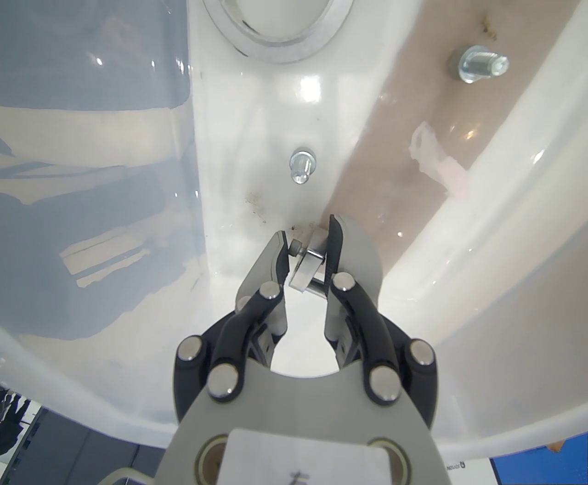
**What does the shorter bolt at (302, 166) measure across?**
roughly 13 mm

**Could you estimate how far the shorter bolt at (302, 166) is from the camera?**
Its depth is about 110 mm.

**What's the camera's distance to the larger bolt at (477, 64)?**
Estimated at 75 mm.

